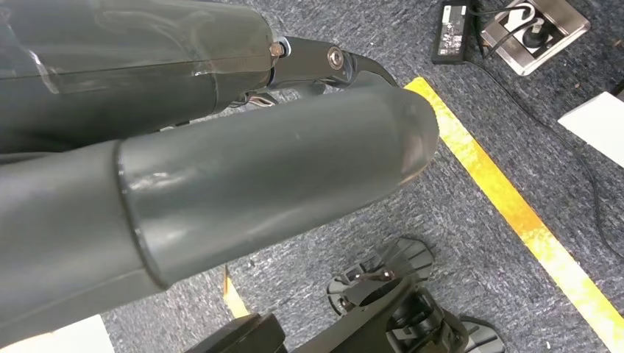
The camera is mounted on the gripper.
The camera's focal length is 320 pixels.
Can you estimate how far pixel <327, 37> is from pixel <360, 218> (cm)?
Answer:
35.4 cm or so.
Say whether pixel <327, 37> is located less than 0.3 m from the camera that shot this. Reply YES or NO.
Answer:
NO.
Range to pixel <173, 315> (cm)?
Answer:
It's about 66.7 cm away.
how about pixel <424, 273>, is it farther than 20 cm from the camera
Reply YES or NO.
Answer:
YES.
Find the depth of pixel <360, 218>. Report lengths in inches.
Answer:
I'd say 23.2 in.
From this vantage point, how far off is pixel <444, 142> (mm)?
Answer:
Estimated at 536 mm.
